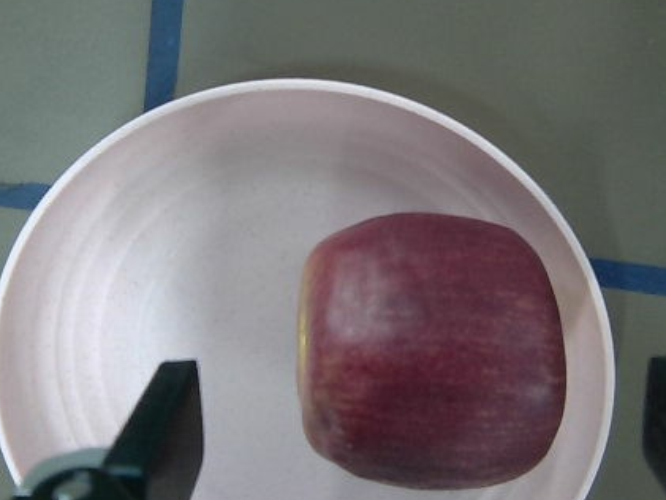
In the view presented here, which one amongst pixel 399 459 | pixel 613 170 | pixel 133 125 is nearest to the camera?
pixel 399 459

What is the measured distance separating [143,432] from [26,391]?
0.147 metres

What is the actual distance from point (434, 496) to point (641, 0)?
0.591 ft

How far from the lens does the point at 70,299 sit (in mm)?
247

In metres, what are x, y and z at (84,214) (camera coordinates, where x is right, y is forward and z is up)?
(-0.077, 0.233, 0.011)

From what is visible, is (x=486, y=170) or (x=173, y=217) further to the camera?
(x=173, y=217)

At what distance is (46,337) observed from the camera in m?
0.248

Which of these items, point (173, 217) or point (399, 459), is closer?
point (399, 459)

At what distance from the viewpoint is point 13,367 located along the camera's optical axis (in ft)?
0.799

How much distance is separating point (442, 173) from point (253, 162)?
0.059 m

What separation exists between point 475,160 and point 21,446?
17.2 cm

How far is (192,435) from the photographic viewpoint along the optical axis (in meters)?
0.140

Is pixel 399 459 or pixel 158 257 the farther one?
pixel 158 257

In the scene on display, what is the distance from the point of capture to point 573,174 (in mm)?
239

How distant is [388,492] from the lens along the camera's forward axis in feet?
0.874

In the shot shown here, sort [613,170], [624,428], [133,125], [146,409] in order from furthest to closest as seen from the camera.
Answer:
[624,428] > [613,170] > [133,125] > [146,409]

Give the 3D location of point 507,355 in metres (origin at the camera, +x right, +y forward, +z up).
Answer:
(0.041, 0.174, -0.025)

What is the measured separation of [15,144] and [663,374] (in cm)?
20.9

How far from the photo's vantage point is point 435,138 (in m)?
0.215

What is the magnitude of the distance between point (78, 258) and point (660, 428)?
0.585ft

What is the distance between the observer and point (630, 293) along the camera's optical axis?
249mm

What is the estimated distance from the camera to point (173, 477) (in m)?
0.127

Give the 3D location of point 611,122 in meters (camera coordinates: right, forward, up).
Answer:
(0.090, 0.233, 0.041)
